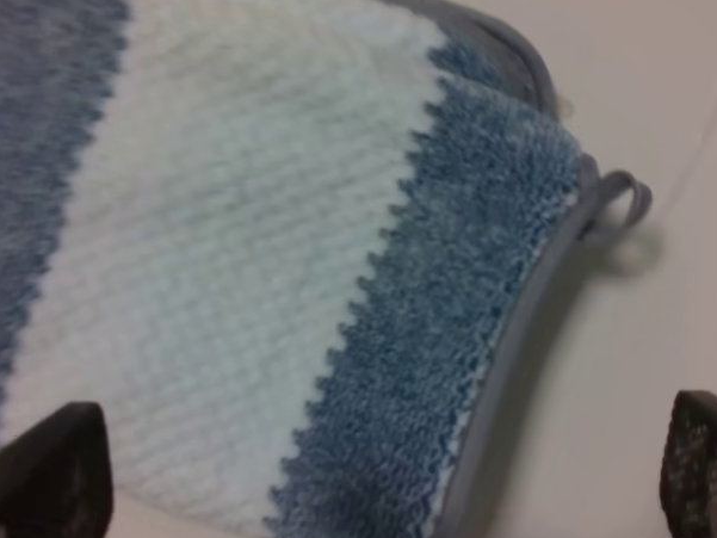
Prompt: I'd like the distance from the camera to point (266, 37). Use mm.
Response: 215 mm, roughly.

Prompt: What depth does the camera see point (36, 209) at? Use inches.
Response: I'd say 9 in.

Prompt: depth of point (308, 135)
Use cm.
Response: Close to 22 cm.

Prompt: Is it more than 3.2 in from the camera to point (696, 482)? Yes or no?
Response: Yes

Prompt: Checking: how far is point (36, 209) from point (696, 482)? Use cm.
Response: 19 cm

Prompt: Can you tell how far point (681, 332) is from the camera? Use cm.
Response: I'd say 25 cm.

